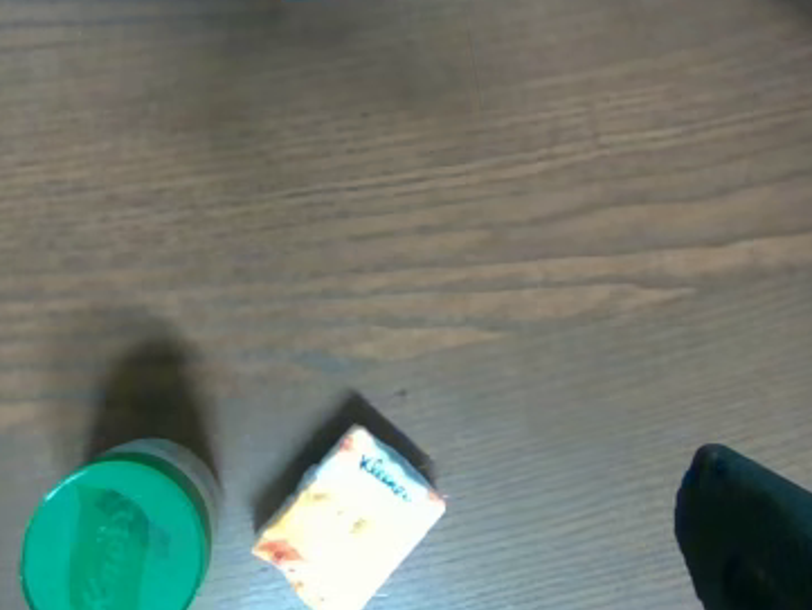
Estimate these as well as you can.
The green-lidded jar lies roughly 19.2 cm from the fingertips.
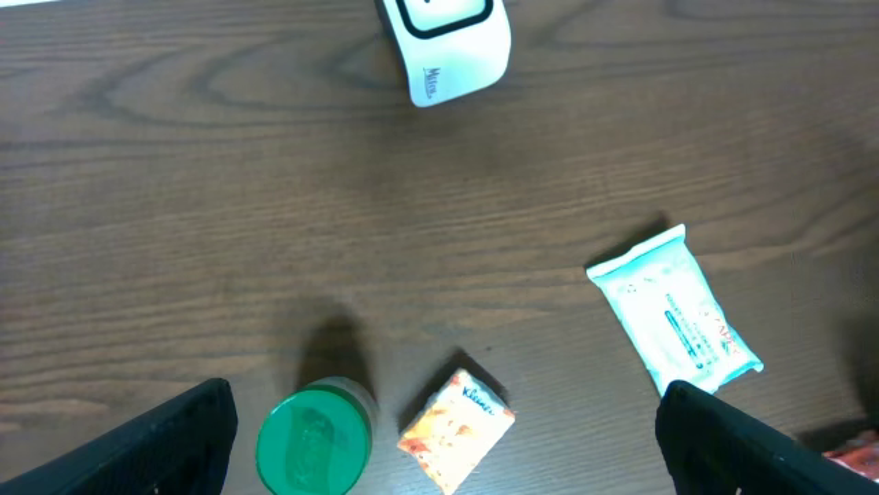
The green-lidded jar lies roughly 19.2 cm from the fingertips.
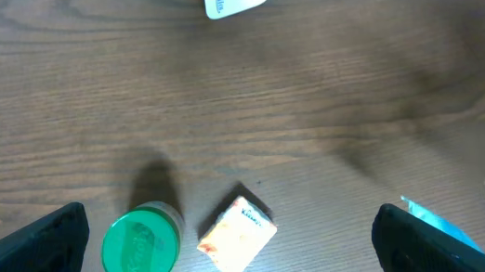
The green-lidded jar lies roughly 19.1 cm from the fingertips.
